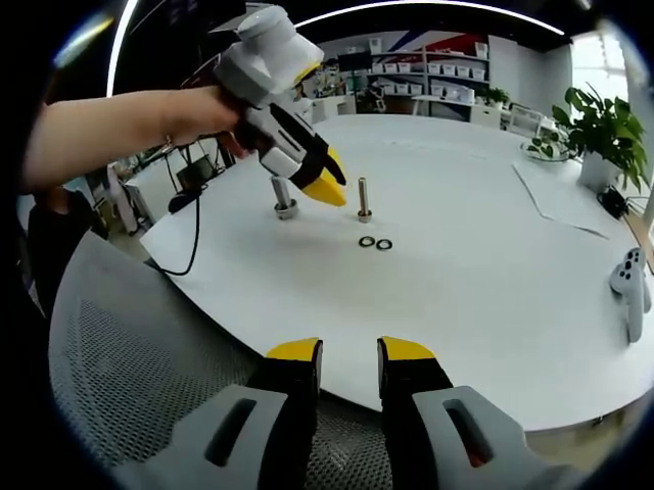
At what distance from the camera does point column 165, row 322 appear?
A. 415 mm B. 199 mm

B. 199 mm

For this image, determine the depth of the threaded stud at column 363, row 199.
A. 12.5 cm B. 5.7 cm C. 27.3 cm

C. 27.3 cm

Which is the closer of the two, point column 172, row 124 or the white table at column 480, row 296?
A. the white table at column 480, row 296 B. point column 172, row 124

B. point column 172, row 124

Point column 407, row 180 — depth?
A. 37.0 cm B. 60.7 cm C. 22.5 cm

A. 37.0 cm

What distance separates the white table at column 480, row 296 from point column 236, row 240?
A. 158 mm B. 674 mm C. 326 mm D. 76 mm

C. 326 mm

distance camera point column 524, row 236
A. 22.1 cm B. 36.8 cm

A. 22.1 cm

